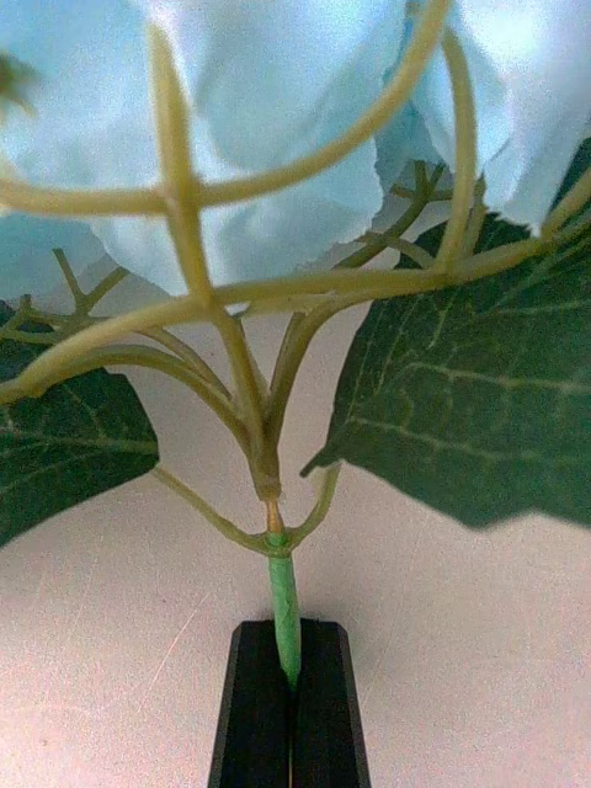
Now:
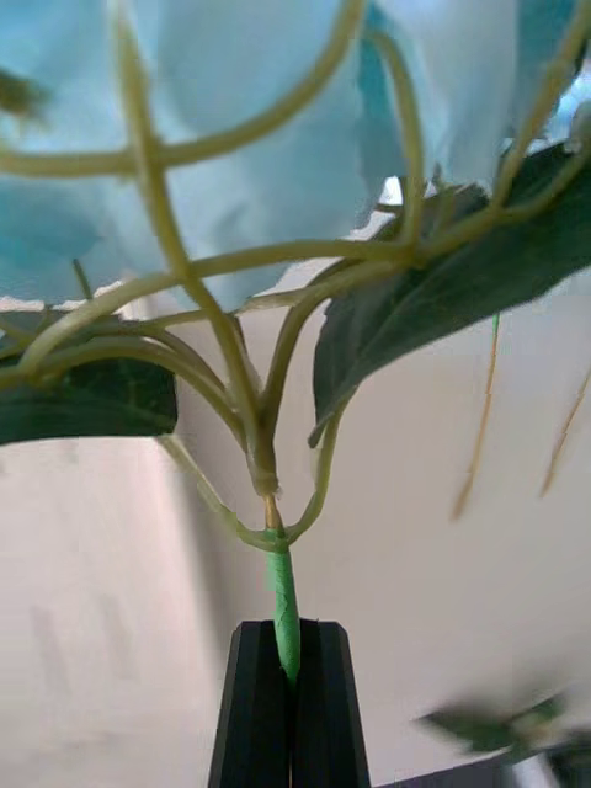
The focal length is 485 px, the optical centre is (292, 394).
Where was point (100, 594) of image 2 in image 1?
out of view
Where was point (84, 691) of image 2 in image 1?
out of view
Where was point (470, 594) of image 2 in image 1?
out of view
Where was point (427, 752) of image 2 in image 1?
out of view
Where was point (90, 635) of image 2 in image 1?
out of view
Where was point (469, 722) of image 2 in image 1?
out of view
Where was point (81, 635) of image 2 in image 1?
out of view
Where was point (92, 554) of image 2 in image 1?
out of view
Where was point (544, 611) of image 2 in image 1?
out of view
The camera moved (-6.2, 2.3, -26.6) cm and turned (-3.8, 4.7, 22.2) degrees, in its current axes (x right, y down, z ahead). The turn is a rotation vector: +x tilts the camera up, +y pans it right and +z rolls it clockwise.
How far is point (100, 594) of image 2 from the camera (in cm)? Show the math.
Same point in image 1: out of view, so can't triangulate
Depth ≈ 35.2 cm
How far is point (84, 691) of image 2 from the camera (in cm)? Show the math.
Same point in image 1: out of view, so can't triangulate
Depth ≈ 36.5 cm
